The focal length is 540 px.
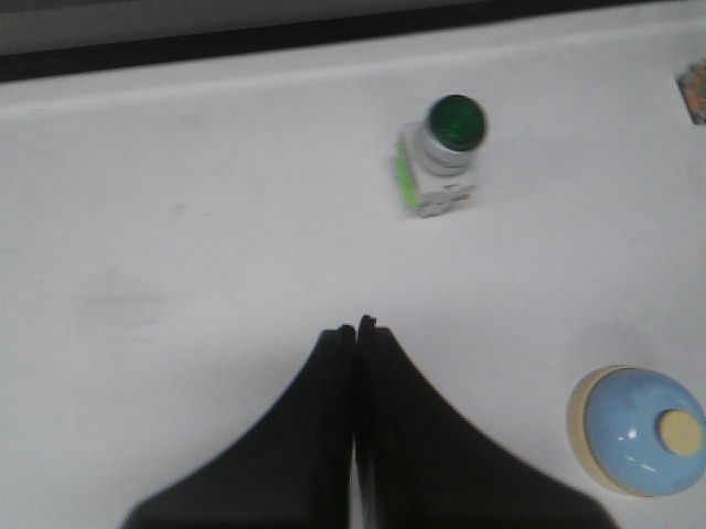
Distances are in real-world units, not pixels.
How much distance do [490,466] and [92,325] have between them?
0.237 m

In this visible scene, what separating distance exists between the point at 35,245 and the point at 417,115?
212mm

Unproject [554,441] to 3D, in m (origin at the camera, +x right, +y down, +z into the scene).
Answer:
(0.100, 0.101, 0.272)

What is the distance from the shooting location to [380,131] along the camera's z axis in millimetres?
310

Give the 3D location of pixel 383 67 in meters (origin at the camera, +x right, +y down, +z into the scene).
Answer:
(0.017, -0.102, 0.322)

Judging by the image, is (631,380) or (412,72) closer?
(631,380)

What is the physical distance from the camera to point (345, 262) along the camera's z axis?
28.5 cm

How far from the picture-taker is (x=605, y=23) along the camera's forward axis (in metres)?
0.354

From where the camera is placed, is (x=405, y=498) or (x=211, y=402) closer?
(x=405, y=498)

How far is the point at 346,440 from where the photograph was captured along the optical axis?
92 mm

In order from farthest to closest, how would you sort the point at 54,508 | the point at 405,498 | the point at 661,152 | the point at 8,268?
the point at 661,152, the point at 8,268, the point at 54,508, the point at 405,498

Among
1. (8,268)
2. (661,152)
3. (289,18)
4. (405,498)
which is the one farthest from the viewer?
(661,152)

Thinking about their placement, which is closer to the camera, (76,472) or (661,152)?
(76,472)

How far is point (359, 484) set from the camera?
10.8 cm

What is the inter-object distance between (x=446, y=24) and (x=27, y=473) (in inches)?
12.66

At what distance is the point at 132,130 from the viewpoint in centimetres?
28.7

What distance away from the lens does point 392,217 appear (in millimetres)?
296

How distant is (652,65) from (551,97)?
7.8 centimetres

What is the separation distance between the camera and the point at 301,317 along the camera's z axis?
0.897 feet

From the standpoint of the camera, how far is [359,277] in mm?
284

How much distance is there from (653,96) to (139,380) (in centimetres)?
33.9

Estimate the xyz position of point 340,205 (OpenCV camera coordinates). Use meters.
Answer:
(-0.007, -0.019, 0.294)

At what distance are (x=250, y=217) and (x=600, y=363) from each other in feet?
0.656
